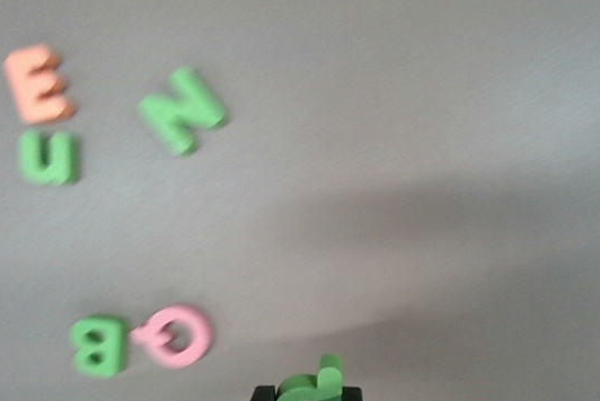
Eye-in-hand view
**Someone ordered these by distance from the lens, farthest first: the small green letter located at (x=322, y=390), then the pink letter located at (x=151, y=334). Is that wrong or correct?**
wrong

**To keep the orange letter located at (x=36, y=84) in the shot while discarding one half, right or left, which half goes?**
right

**Reading the scene right to left like a line of text, which comes first, the small green letter located at (x=322, y=390) or the pink letter located at (x=151, y=334)?**
the small green letter

**Pushing the orange letter located at (x=36, y=84) from its right side in the image, would it travel toward the edge or the middle of the photo?**
the edge

**Which way would a fan aimed from the pink letter located at (x=151, y=334) at the small green letter located at (x=322, y=390) push the air, left or right as seen by the camera?**
right

